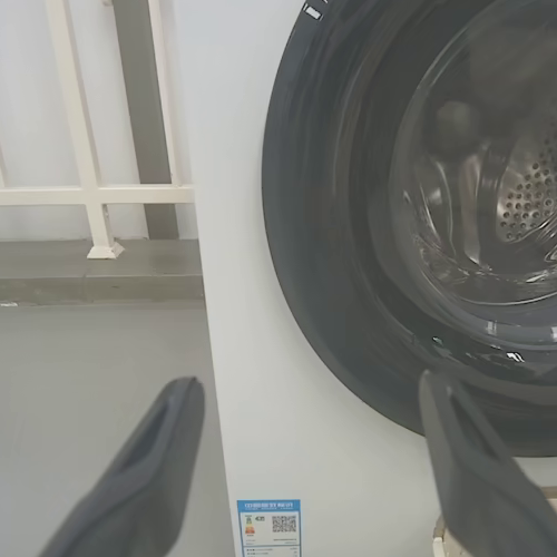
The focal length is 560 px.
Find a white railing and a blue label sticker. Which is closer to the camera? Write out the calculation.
White railing: pixel (91, 195), depth ≈ 114.5 cm
Blue label sticker: pixel (270, 518), depth ≈ 56.1 cm
Comparison: 56.1 < 114.5
Closer to the camera: blue label sticker
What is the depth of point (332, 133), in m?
0.379
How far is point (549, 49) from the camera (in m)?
0.400
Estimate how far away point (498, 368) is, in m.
0.475
